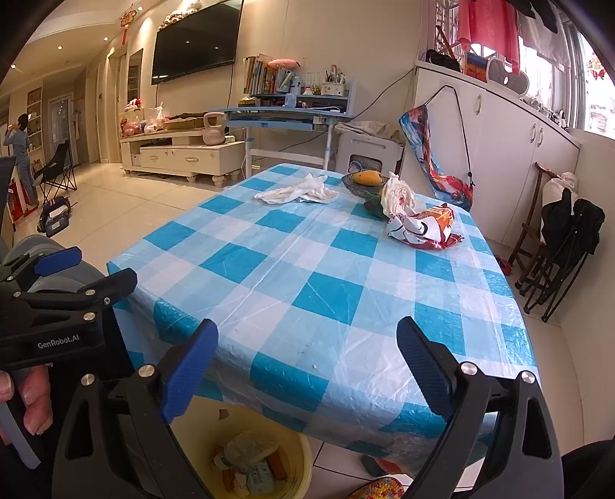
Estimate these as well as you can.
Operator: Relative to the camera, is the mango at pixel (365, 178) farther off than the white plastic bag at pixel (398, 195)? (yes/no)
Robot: yes
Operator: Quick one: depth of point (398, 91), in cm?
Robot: 116.3 cm
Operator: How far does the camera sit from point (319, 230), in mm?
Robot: 326 mm
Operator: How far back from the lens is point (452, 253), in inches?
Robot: 12.3 in
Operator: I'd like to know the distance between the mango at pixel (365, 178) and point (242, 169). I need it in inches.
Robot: 56.8 in
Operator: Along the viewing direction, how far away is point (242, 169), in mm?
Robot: 1694 mm
